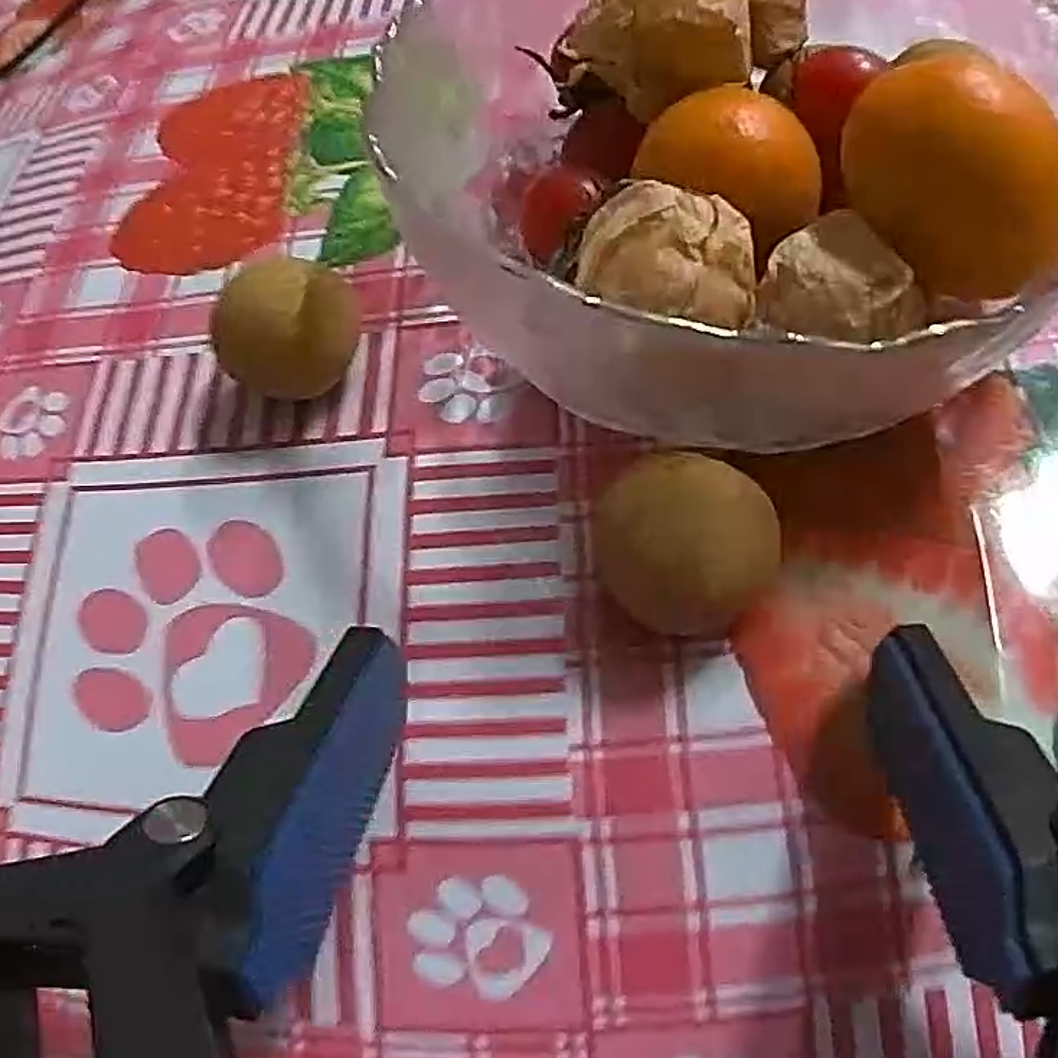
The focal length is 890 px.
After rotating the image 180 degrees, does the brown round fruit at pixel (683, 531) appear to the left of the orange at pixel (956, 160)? No
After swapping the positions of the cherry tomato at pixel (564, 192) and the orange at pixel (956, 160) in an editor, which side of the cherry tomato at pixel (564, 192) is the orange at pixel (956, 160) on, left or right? Left
